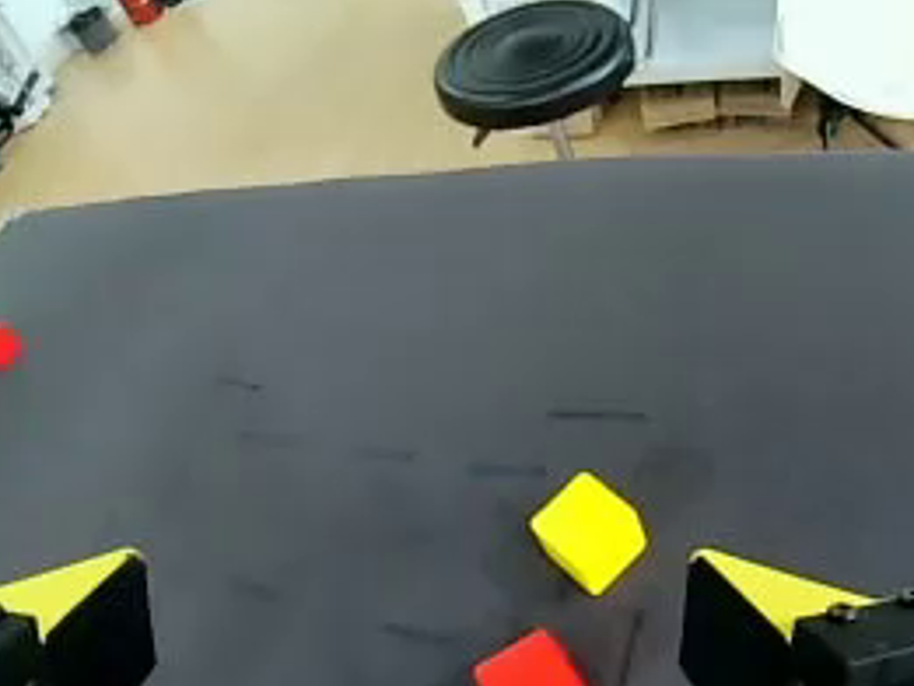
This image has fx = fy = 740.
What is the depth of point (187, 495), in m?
0.387
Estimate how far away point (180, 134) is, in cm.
271.9
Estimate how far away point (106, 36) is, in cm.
423.3
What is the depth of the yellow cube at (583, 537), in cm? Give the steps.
Actual size ≈ 3.3 cm
Endpoints: (557, 564), (622, 500)
Apparent size = √((622 - 557)² + (564 - 500)²) = 91 px
Distance from the camera = focal length × actual size / apparent size = 740 × 3.3 / 91 = 26.8 cm
